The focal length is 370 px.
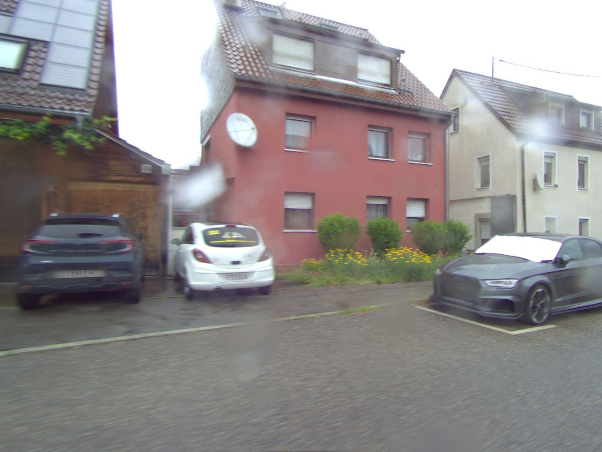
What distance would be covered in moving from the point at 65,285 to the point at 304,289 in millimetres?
4559

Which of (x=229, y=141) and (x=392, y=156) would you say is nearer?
(x=229, y=141)

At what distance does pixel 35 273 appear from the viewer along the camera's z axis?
5644 millimetres

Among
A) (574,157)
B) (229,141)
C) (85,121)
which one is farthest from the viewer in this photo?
(574,157)

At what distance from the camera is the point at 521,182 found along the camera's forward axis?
15.6m

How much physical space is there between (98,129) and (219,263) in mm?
5305

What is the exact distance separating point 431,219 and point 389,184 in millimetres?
1840

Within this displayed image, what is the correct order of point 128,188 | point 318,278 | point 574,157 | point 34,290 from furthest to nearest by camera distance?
point 574,157 → point 128,188 → point 318,278 → point 34,290

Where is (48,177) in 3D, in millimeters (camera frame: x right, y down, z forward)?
(-6185, -1136, 9233)

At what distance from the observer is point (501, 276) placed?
5786 millimetres

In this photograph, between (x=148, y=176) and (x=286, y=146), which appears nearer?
(x=148, y=176)

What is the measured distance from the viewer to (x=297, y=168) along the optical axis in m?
11.7

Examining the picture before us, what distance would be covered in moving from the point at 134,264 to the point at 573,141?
19251 millimetres

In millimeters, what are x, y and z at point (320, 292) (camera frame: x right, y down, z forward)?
(411, 1362, 7933)

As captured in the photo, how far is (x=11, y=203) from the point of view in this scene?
29.9 feet

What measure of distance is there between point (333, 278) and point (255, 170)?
4.27 m

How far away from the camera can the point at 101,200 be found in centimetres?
990

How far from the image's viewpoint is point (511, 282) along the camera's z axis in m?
5.76

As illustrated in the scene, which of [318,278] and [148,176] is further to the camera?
[148,176]

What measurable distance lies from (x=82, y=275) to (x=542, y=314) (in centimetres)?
756

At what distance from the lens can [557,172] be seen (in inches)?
654

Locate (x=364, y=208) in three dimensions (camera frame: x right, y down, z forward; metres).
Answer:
(2.25, -0.60, 13.09)

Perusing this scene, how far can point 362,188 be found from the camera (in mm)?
12605
